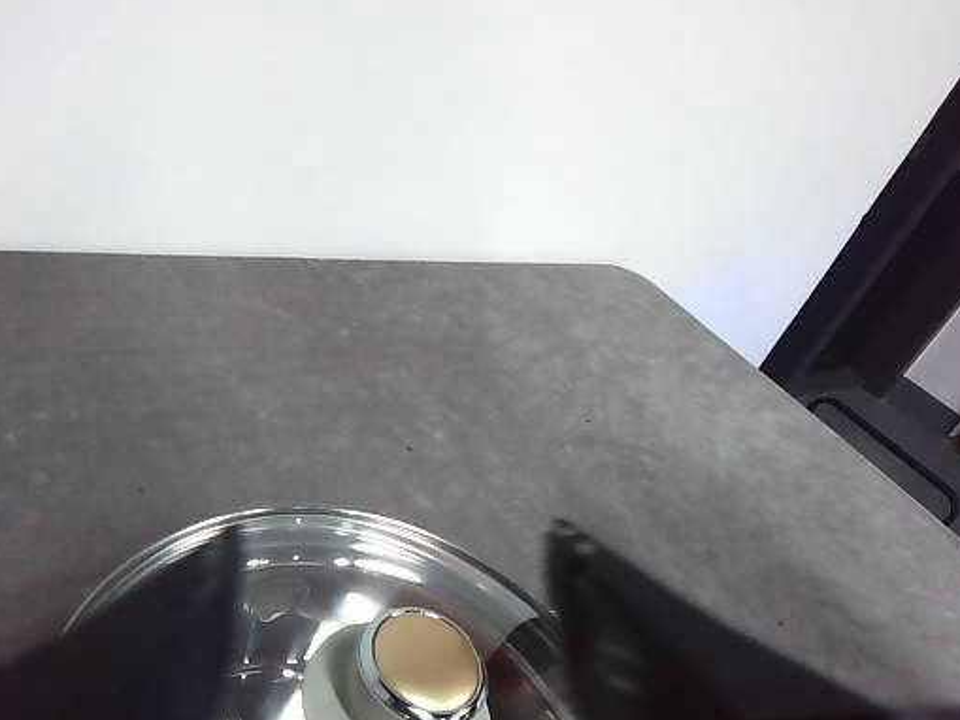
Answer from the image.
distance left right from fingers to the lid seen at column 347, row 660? For the lid seen at column 347, row 660: 17 mm to the left.
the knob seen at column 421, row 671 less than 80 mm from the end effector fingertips Nope
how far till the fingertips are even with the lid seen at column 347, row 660 The lid seen at column 347, row 660: 125 mm.
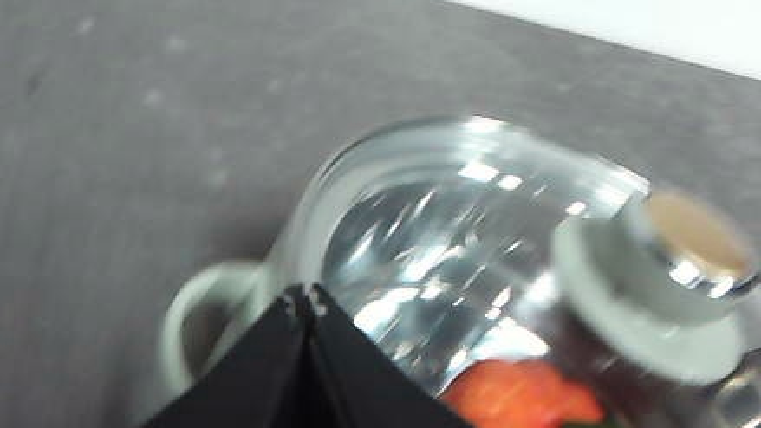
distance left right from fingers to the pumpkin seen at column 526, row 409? For the pumpkin seen at column 526, row 409: 83 mm to the right.
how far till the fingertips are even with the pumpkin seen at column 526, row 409 The pumpkin seen at column 526, row 409: 129 mm.
